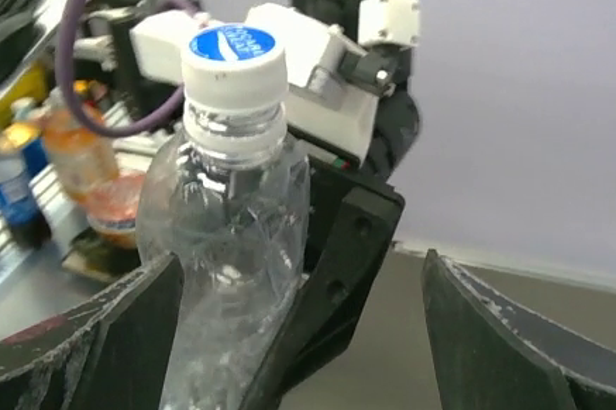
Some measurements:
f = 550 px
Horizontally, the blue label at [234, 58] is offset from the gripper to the left.
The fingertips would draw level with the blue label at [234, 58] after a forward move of 0.05 m.
